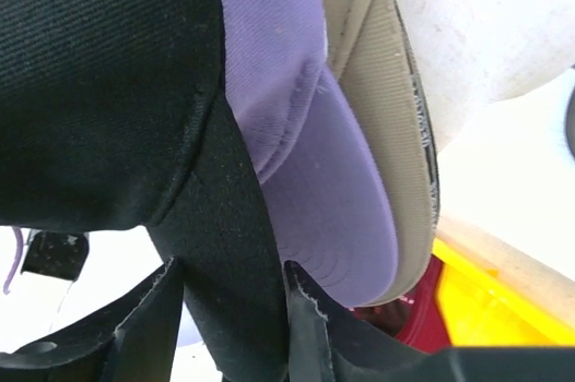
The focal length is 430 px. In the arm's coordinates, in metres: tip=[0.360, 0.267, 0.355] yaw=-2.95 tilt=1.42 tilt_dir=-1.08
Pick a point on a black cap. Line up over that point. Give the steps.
Black cap: at (66, 108)
Spot straight below the gripper: (233, 269)
Error right in the image ≈ 0.046 m (measured in the arm's xy plane; from this camera angle, the point appears left of the landing spot)
Error up in the image ≈ 0.019 m
Image right, in the arm's axes = (cos(yaw), sin(yaw)) = (cos(-2.95), sin(-2.95)) = (-0.982, -0.190)
Image up, in the arm's axes = (-sin(yaw), cos(yaw)) = (0.190, -0.982)
Move = error right * image right + error up * image up = 0.046 * (-0.982, -0.190) + 0.019 * (0.190, -0.982) = (-0.042, -0.027) m
New position = tip + move = (0.360, 0.267) + (-0.042, -0.027) = (0.318, 0.240) m
Distance to move = sqrt((-0.042)^2 + (-0.027)^2) = 0.050 m
Lined up already (within 0.02 m)? 0.050 >= 0.02, so no
